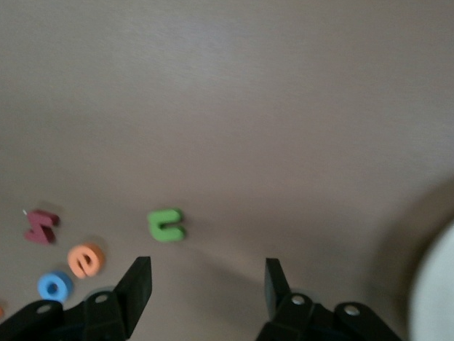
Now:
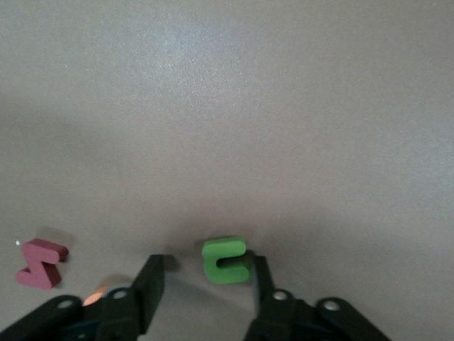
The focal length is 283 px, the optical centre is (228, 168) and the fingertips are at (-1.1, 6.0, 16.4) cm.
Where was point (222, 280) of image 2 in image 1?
[164, 239]
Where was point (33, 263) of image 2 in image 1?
[34, 226]
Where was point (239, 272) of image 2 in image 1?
[175, 234]
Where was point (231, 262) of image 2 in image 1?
[168, 226]
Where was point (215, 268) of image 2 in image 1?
[159, 230]
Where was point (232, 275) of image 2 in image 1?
[170, 235]
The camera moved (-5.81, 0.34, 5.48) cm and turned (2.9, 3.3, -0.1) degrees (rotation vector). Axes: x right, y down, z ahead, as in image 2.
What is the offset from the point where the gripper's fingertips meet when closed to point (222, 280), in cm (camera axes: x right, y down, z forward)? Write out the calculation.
In image 1: (164, 239)
Lens distortion: small
With the camera's turn undone = (164, 239) rotated by (-2.9, -3.3, 0.1) degrees = (145, 256)
Parallax in x = 145 - 222 = -77 px
Pixels from centre = 145 - 228 = -83 px
Depth = (focal length * move right - pixels from centre * move ahead) / parallax = (283 * (-5.81) - (-83) * 5.48) / (-77) = (-1644.23 - (-454.84)) / (-77) = -1189.39 / (-77) = 15.4 cm
Right of the camera = (x - centre x) * depth / focal length = (222 - 228) * 15.4 / 283 = -0.3 cm
Down from the camera = (y - centre y) * depth / focal length = (280 - 168) * 15.4 / 283 = 6.1 cm
From the fingertips = (right, down, depth) - fingertips = (-0.3, 6.1, 15.4) - (-1.1, 6.0, 16.4) = (0.8, 0.1, -1.0) cm
Between the fingers? yes
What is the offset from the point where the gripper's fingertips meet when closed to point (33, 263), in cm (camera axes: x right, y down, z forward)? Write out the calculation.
In image 1: (34, 226)
Lens distortion: small
With the camera's turn undone = (34, 226) rotated by (-2.9, -3.3, 0.1) degrees = (6, 244)
Parallax in x = 6 - 33 = -27 px
Pixels from centre = 6 - 228 = -222 px
Depth = (focal length * move right - pixels from centre * move ahead) / parallax = (283 * (-5.81) - (-222) * 5.48) / (-27) = (-1644.23 - (-1216.56)) / (-27) = -427.67 / (-27) = 15.8 cm
Right of the camera: about -11.0 cm
Down from the camera: about 5.4 cm
From the fingertips = (right, down, depth) - fingertips = (-11.0, 5.4, 15.8) - (-1.1, 6.0, 16.4) = (-9.9, -0.6, -0.6) cm
Between the fingers? no
